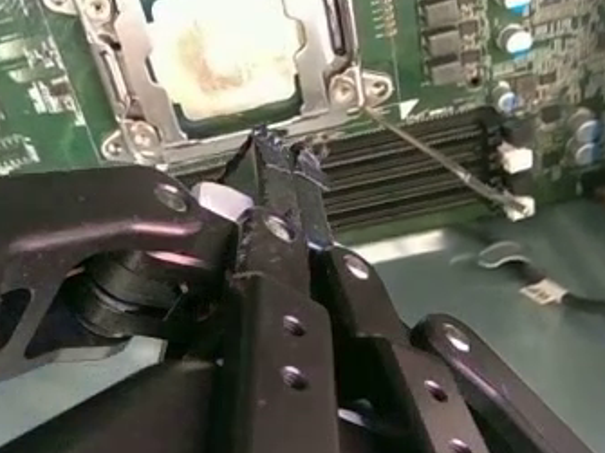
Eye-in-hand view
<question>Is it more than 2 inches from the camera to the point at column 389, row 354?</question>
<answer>yes</answer>
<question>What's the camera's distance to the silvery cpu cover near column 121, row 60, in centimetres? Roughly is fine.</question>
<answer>23 centimetres from the camera.</answer>
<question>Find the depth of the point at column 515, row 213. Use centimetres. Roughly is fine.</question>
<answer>The camera is 26 centimetres from the point at column 515, row 213.</answer>
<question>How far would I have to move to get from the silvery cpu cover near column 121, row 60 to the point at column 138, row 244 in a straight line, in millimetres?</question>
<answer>It comes to 138 millimetres.</answer>
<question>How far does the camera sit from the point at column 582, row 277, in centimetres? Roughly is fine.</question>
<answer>Maybe 25 centimetres.</answer>
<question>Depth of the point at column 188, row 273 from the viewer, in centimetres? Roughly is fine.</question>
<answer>Somewhere near 11 centimetres.</answer>
